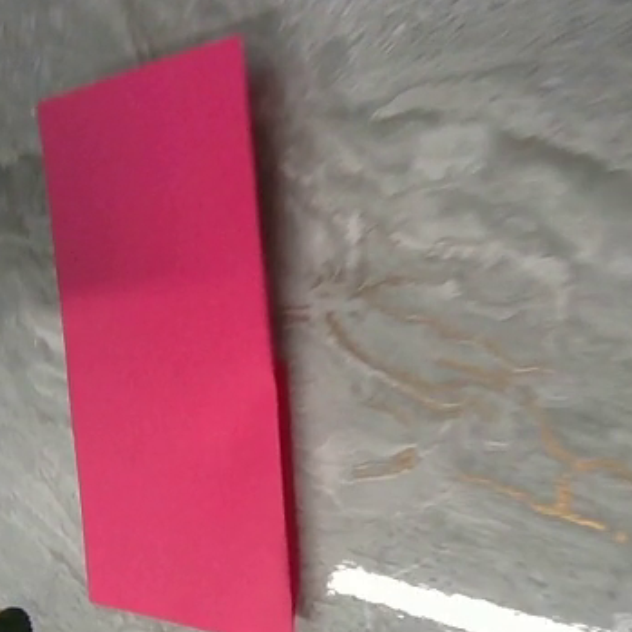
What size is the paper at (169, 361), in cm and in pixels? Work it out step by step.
Physical size ~ 19.5 cm
Endpoints: (139, 70), (197, 626)
Size in the image = sqrt((197 - 139)**2 + (626 - 70)**2) = 559 px
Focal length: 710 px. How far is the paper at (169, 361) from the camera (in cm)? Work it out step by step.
Depth = focal length * physical size / size in the image = 710 * 19.5 / 559 = 24.8 cm
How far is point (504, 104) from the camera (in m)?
0.184
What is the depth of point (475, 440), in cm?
19.7
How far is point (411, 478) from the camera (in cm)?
21.0
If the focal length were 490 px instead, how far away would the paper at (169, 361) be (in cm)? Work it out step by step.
Depth = focal length * physical size / size in the image = 490 * 19.5 / 559 = 17.1 cm
